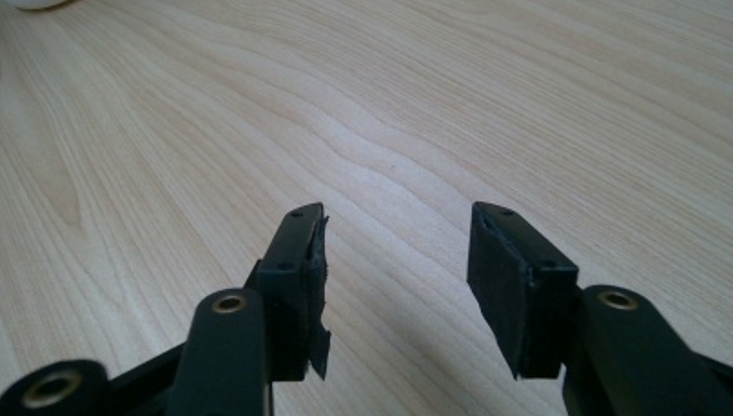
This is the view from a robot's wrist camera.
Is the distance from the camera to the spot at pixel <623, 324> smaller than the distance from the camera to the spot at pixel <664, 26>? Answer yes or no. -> yes
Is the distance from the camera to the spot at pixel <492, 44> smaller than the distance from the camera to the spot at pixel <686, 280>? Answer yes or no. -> no
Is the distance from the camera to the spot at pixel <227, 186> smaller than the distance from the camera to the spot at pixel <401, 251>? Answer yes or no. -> no
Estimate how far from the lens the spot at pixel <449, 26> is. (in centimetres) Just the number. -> 22.4
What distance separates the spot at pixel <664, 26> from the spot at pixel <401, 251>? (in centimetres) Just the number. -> 19.0
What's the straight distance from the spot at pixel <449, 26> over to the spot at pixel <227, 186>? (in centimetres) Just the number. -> 15.2
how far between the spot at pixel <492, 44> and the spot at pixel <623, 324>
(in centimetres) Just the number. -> 18.7
